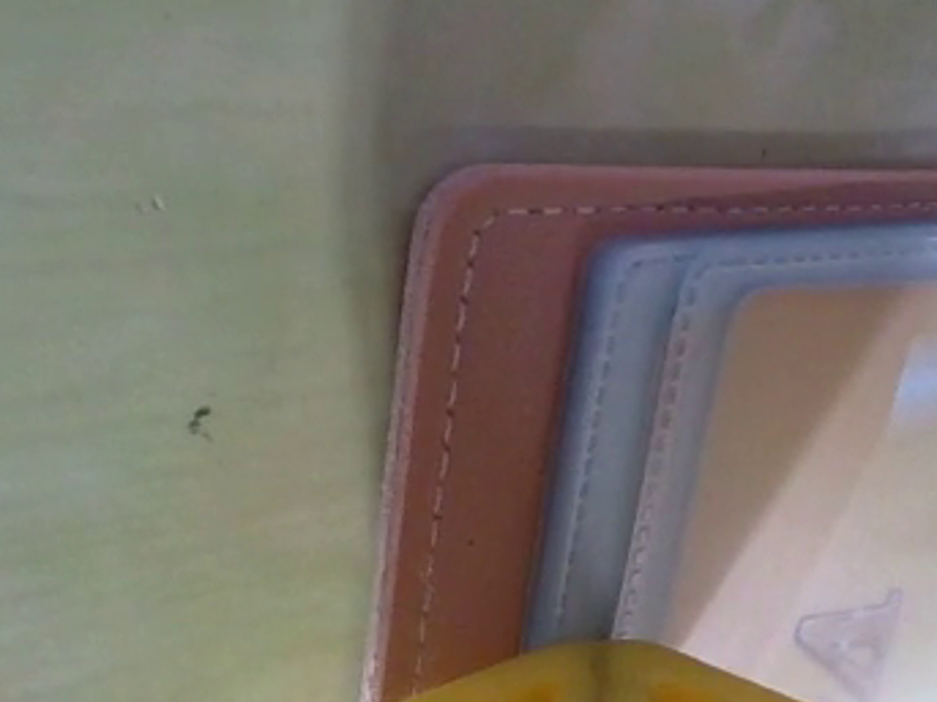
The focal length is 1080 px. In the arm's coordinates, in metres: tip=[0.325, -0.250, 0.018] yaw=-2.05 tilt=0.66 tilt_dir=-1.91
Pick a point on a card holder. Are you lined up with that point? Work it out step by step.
Card holder: pixel (495, 432)
Spot straight below the gripper: (599, 629)
Gap right in the image ≈ -0.008 m
Gap up in the image ≈ 0.023 m
Image right, in the arm's axes = (cos(yaw), sin(yaw)) = (cos(-2.05), sin(-2.05)) = (-0.461, -0.887)
Image up, in the arm's axes = (-sin(yaw), cos(yaw)) = (0.887, -0.461)
Move = gap right × image right + gap up × image up = -0.008 × (-0.461, -0.887) + 0.023 × (0.887, -0.461) = (0.024, -0.004) m
Target = tip + move = (0.325, -0.250) + (0.024, -0.004) = (0.349, -0.254) m
Distance to move = √(0.024² + (-0.004)²) = 0.024 m
Lined up (within 0.02 m)? 0.024 ≥ 0.02, so no
